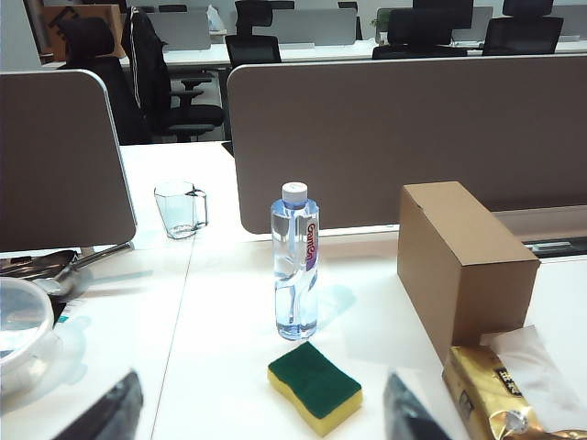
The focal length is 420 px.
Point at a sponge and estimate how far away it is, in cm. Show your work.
Pixel: (325, 396)
Edges: (287, 353), (346, 417)
Size in pixels = √((346 - 287)² + (417 - 353)²) = 87 px
Physical size ≈ 10.7 cm
Depth = focal length × physical size / size in pixels = 420 × 10.7 / 87 = 51.7 cm
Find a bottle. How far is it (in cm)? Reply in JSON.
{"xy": [294, 213], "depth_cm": 52.0}
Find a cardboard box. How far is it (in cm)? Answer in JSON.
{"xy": [468, 274], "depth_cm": 47.5}
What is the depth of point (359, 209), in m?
0.847
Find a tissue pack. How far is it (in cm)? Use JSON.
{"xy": [493, 410], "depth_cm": 43.5}
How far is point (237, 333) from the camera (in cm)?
62.9
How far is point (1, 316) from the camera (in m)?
0.585
